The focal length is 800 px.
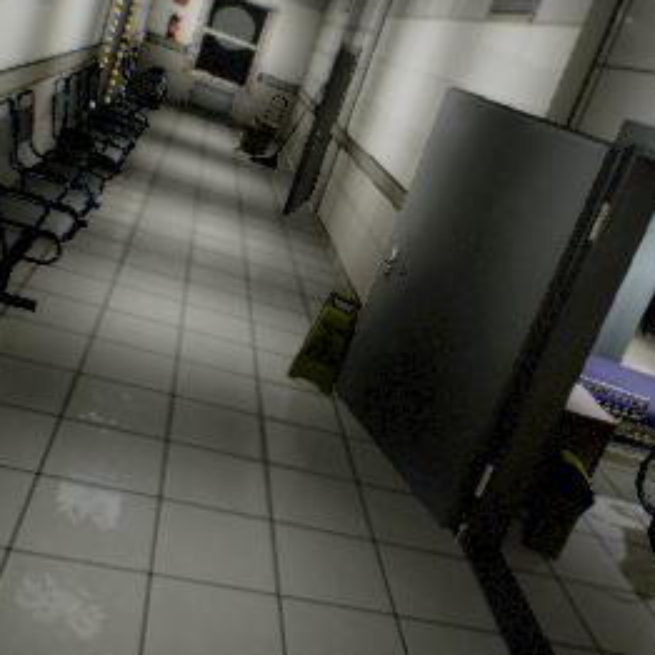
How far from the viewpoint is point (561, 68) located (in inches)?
171

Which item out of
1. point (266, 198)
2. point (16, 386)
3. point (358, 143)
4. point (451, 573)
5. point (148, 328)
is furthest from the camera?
point (266, 198)

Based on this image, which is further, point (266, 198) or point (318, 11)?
point (318, 11)

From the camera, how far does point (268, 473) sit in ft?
13.3

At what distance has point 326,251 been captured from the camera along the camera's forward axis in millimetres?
8828

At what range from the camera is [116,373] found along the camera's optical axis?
4.50 meters

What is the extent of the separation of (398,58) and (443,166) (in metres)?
4.16

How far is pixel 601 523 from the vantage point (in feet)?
15.6

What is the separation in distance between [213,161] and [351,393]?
24.1 feet

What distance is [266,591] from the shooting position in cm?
321

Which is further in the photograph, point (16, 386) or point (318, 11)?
point (318, 11)

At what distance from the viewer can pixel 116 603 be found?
2901 mm

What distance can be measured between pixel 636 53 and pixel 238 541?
112 inches

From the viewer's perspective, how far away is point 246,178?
11182 mm

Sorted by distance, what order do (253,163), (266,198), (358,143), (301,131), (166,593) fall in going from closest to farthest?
(166,593), (358,143), (266,198), (253,163), (301,131)

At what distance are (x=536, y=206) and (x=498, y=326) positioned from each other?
2.01ft

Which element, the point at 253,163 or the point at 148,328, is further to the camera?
the point at 253,163

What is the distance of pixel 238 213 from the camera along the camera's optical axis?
9049mm

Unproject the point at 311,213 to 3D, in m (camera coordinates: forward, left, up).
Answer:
(10.44, 0.17, 1.50)

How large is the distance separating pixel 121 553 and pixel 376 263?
420 centimetres

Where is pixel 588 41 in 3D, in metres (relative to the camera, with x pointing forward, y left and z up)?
(4.04, -1.39, 1.51)

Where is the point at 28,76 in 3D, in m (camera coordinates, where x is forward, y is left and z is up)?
(5.77, 2.08, 1.79)

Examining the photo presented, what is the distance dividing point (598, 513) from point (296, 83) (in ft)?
40.5
